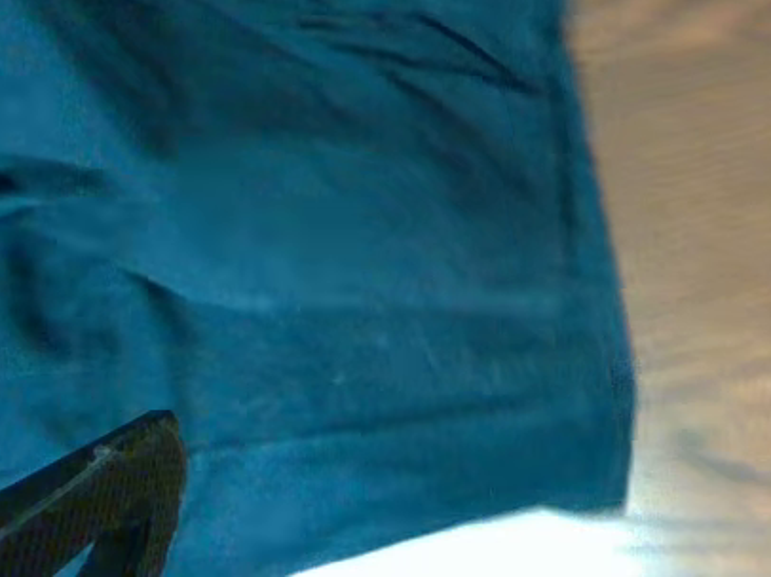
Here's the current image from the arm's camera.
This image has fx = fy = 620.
The distance from the fingertips to the navy-blue garment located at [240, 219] is 23 cm.
